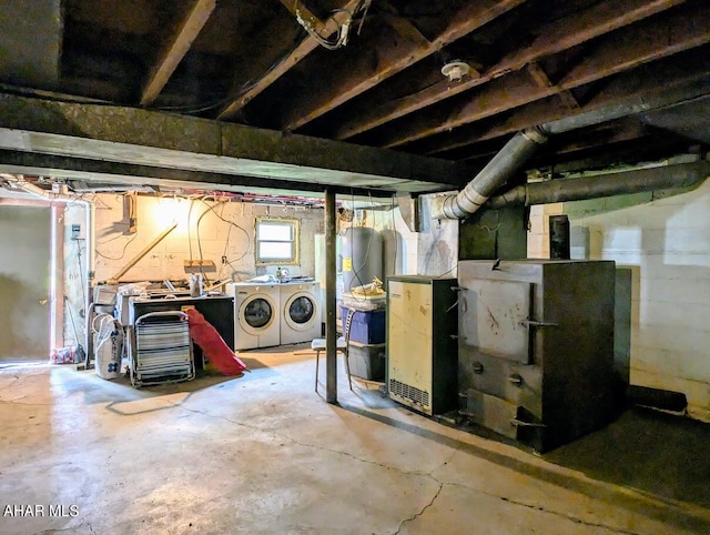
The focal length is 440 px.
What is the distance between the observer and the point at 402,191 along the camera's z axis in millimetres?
4223

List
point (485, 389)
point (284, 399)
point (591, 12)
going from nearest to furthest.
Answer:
1. point (591, 12)
2. point (485, 389)
3. point (284, 399)

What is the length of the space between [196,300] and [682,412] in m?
4.78

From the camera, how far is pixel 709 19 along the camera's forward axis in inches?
63.1

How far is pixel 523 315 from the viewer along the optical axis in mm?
2926

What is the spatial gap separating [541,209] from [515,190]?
0.82 m

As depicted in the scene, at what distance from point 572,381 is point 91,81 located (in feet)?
11.2

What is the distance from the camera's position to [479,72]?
6.52 feet

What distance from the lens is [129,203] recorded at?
5543mm

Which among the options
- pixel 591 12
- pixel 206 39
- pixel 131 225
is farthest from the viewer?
pixel 131 225

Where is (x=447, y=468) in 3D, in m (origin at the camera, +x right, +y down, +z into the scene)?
(0.57, 1.24, 2.70)

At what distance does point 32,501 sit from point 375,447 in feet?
6.50

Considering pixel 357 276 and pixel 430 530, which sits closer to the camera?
pixel 430 530

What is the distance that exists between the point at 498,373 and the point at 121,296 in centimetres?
397

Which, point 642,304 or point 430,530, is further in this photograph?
point 642,304

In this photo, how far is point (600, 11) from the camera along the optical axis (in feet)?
5.22

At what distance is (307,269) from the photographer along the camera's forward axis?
23.5ft

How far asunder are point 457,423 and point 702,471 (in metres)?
1.50

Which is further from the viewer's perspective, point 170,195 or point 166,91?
point 170,195

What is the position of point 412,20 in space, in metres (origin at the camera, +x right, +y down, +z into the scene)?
(0.22, -0.94, 1.67)

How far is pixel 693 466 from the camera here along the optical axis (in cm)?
271

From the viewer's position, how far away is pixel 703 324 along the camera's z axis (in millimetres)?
3367

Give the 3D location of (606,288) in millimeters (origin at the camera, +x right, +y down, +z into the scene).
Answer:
(1919, 157, 3336)
